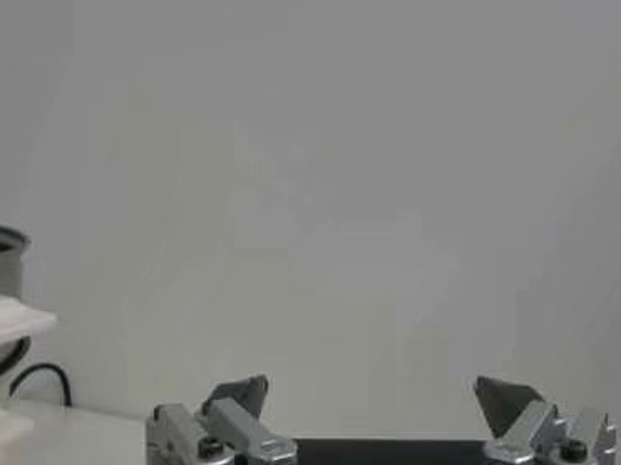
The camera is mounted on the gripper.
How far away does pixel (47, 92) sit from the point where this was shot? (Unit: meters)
The depth is 0.610 m.

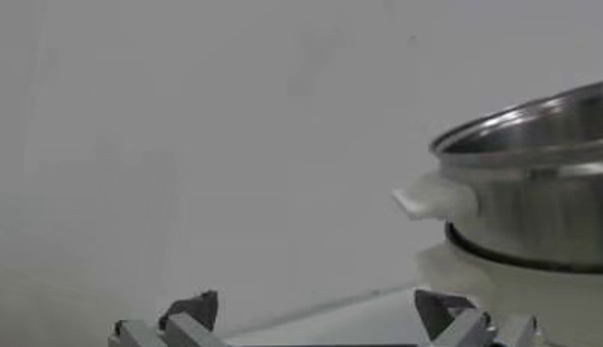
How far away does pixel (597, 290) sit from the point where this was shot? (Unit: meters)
The depth is 0.275 m.

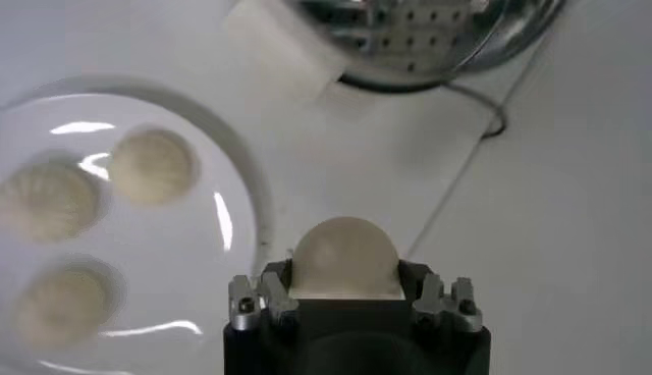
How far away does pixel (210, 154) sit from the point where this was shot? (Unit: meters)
The depth is 0.417 m.

